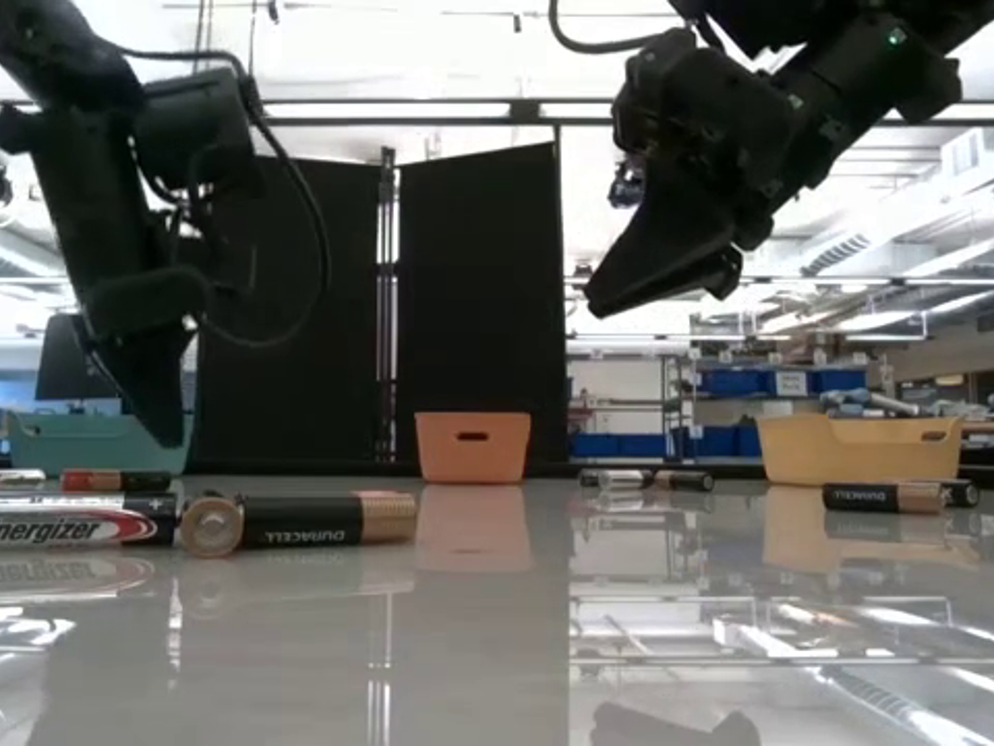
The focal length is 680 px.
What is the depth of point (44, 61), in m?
0.390
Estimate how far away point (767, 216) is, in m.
0.355
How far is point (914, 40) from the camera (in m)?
0.336
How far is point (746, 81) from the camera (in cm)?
28.0
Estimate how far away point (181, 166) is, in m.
0.412
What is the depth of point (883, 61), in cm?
33.6
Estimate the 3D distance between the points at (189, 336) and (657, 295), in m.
0.276
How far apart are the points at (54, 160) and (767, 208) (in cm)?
39.6
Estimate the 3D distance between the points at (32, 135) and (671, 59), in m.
0.363
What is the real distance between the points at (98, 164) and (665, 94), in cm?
31.8
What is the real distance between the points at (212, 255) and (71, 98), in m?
0.127
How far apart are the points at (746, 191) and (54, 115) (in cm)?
38.4
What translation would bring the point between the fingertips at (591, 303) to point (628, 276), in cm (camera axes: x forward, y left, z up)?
-2.2, -1.4, 1.2
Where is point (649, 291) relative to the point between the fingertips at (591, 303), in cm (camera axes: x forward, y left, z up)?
0.6, -3.4, 0.8
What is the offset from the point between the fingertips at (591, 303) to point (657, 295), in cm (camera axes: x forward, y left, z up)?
0.6, -3.8, 0.5
